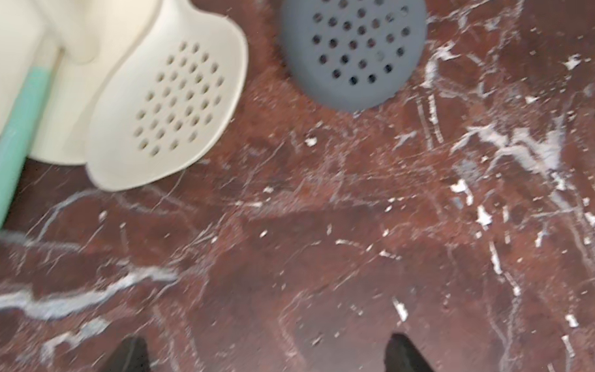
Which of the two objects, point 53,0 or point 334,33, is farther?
point 334,33

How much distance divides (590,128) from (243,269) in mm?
274

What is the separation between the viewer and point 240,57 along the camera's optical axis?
0.220 m

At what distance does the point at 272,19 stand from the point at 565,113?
0.228m

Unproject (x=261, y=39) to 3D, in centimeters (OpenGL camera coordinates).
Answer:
(-2.6, 9.7, -29.5)

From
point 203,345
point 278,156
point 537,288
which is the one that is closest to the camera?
point 203,345

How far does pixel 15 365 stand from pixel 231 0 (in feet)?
0.799

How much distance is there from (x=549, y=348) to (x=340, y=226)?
15.3 centimetres

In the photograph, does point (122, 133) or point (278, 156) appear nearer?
point (122, 133)

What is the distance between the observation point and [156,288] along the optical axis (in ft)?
0.873

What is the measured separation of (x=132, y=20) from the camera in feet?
0.894

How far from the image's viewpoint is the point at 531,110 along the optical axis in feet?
1.090

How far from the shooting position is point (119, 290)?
26.2cm

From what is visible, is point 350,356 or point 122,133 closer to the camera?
point 122,133

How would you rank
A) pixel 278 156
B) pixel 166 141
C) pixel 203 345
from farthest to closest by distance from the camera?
pixel 278 156
pixel 203 345
pixel 166 141

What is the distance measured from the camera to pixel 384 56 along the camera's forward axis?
0.927 ft

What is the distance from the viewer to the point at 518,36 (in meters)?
0.339

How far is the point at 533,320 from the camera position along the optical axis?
1.026 feet

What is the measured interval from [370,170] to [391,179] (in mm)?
16

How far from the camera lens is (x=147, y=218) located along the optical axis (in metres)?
0.269

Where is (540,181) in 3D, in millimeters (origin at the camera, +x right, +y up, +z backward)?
(171, 6, -327)

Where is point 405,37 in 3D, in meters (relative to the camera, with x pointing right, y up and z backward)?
(0.070, 0.092, -0.282)

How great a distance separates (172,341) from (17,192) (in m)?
0.122
